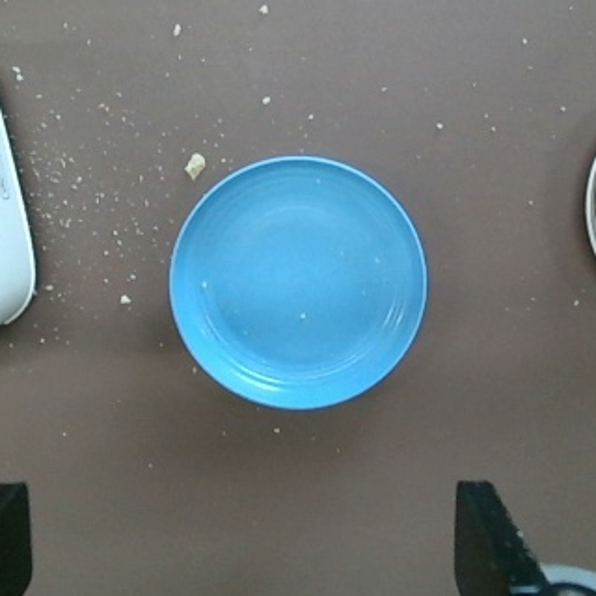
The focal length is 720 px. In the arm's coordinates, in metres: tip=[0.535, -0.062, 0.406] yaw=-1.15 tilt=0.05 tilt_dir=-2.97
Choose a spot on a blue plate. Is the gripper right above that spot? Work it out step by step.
Blue plate: pixel (298, 263)
Spot straight below the gripper: (285, 230)
Gap right in the image ≈ 0.010 m
Gap up in the image ≈ -0.026 m
Image right, in the arm's axes = (cos(yaw), sin(yaw)) = (cos(-1.15), sin(-1.15)) = (0.408, -0.913)
Image up, in the arm's axes = (-sin(yaw), cos(yaw)) = (0.913, 0.408)
Move = gap right × image right + gap up × image up = 0.010 × (0.408, -0.913) + (-0.026) × (0.913, 0.408) = (-0.020, -0.020) m
Target = tip + move = (0.535, -0.062) + (-0.020, -0.020) = (0.515, -0.082) m
Length of the move = √((-0.020)² + (-0.020)²) = 0.028 m
Lined up (within 0.02 m)? 0.028 ≥ 0.02, so no
